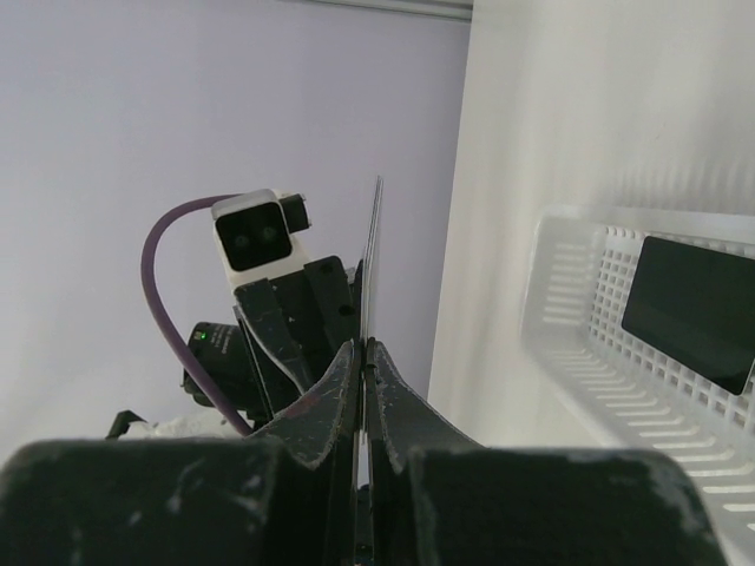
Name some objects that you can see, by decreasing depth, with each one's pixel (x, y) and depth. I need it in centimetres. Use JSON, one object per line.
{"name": "white plastic basket", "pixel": [584, 261], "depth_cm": 31.1}
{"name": "black rectangular object", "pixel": [694, 304], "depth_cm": 21.1}

